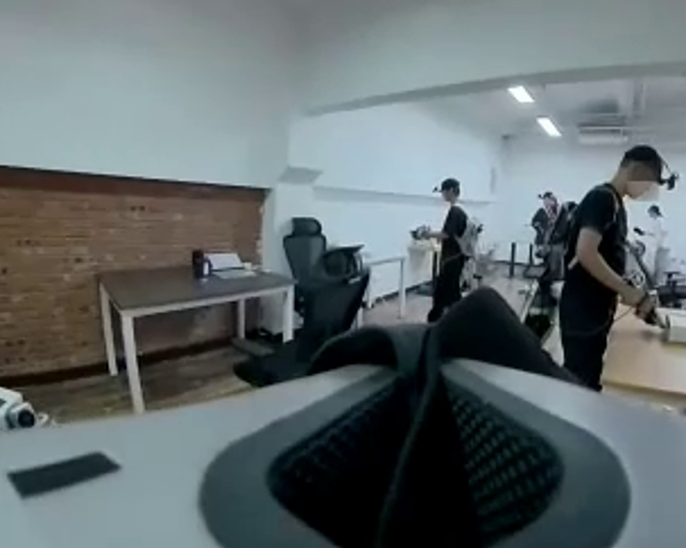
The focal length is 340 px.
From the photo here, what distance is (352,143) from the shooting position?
361.6cm

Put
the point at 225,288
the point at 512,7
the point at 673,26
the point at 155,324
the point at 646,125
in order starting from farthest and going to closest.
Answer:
the point at 646,125 → the point at 155,324 → the point at 225,288 → the point at 512,7 → the point at 673,26

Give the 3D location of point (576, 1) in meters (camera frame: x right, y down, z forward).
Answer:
(1.194, -1.422, 1.151)

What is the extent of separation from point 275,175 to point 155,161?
1.027 m

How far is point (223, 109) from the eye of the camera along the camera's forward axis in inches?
101.27

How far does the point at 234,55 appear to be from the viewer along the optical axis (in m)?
2.464

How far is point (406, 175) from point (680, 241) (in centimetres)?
479.8

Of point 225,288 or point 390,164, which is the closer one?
point 225,288

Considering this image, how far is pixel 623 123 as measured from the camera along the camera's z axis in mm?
4001

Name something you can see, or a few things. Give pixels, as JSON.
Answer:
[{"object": "dark cloth", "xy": [481, 324]}]

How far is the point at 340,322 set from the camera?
183.9 centimetres

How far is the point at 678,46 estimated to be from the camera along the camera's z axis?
88.2 cm

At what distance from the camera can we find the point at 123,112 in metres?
2.129

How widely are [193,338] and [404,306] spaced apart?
2465 millimetres

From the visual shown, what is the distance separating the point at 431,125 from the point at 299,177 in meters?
2.459

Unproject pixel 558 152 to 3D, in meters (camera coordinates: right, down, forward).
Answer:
(3.653, -1.971, 4.827)

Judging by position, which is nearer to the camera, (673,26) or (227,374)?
(673,26)

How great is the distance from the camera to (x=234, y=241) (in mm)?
3096
